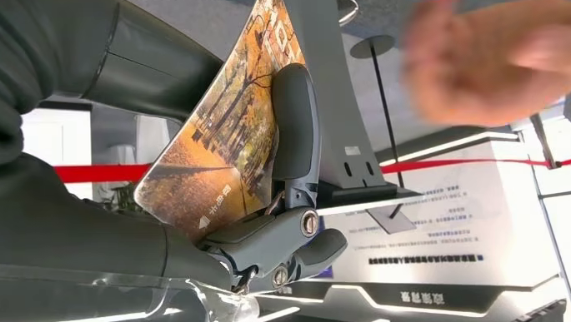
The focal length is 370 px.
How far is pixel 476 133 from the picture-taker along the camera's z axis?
196.41 inches

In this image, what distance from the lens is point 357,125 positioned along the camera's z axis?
1284 millimetres

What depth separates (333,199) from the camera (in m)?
1.099

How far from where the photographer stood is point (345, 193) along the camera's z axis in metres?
1.114

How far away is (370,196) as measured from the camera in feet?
3.821

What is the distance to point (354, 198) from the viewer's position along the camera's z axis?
1125 mm

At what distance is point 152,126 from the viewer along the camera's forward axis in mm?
2920

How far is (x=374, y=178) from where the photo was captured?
1208 millimetres

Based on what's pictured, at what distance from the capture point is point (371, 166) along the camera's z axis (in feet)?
4.010
